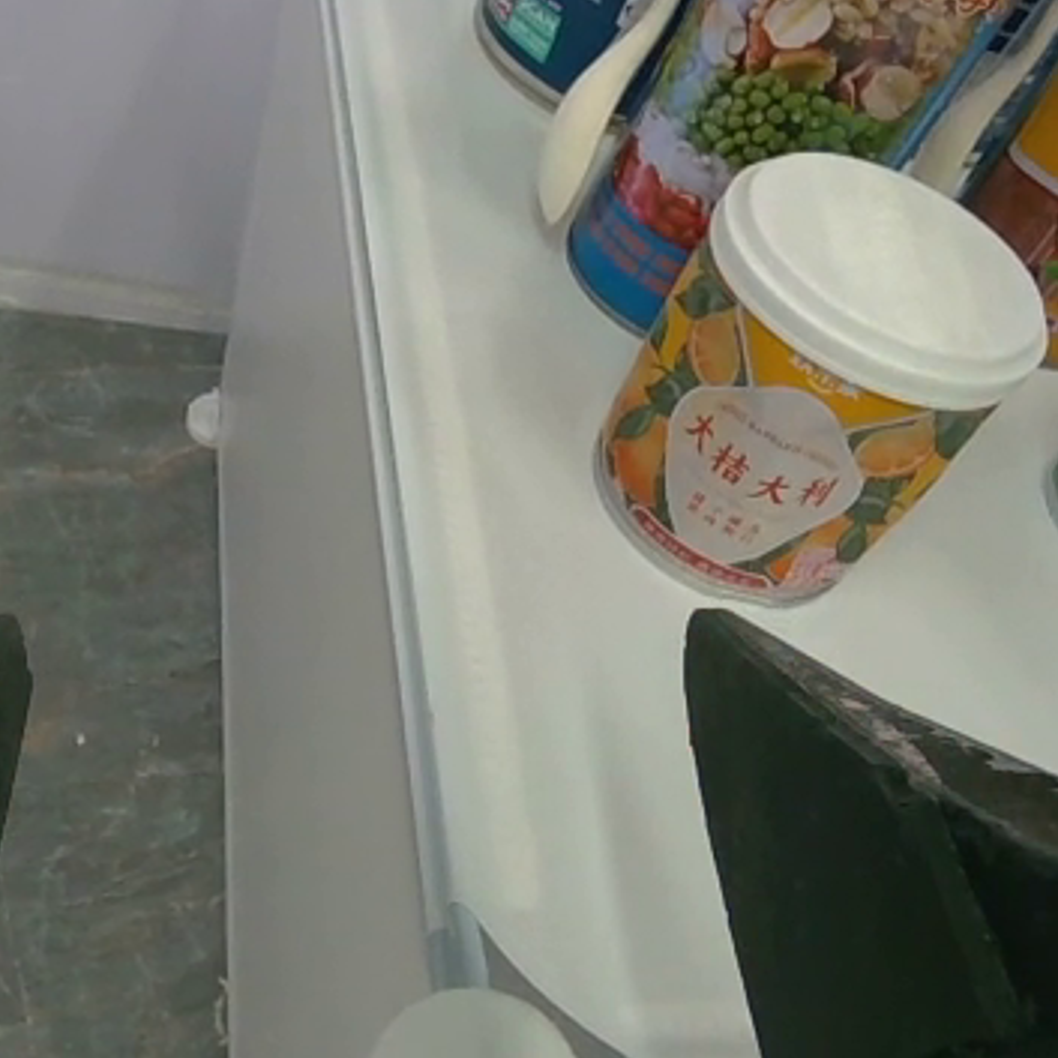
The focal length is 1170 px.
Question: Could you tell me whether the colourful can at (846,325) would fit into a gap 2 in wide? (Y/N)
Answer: N

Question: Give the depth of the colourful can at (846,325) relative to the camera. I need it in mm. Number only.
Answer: 205

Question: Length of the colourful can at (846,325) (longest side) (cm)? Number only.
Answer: 9.3

